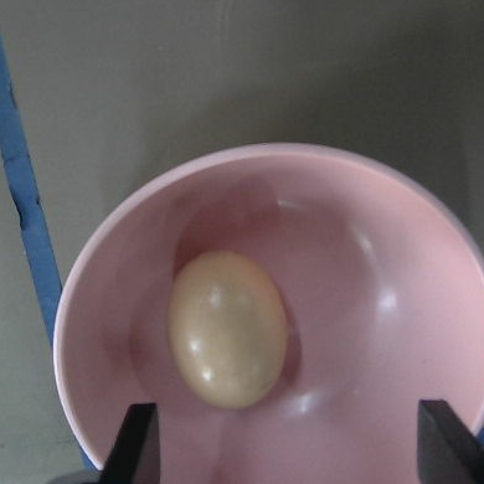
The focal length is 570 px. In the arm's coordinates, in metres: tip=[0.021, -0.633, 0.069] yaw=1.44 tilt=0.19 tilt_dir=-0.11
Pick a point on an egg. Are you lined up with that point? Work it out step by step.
Egg: pixel (227, 319)
Where the gripper would land: (275, 351)
Error right in the image ≈ -0.017 m
Error up in the image ≈ 0.014 m
Image right, in the arm's axes = (cos(yaw), sin(yaw)) = (cos(1.44), sin(1.44)) = (0.130, 0.991)
Image up, in the arm's axes = (-sin(yaw), cos(yaw)) = (-0.991, 0.130)
Move = error right · image right + error up · image up = -0.017 · (0.130, 0.991) + 0.014 · (-0.991, 0.130) = (-0.016, -0.015) m
Target = tip + move = (0.021, -0.633) + (-0.016, -0.015) = (0.005, -0.648) m
Distance to move = √((-0.016)² + (-0.015)²) = 0.022 m
Lined up (within 0.02 m)? 0.022 ≥ 0.02, so no
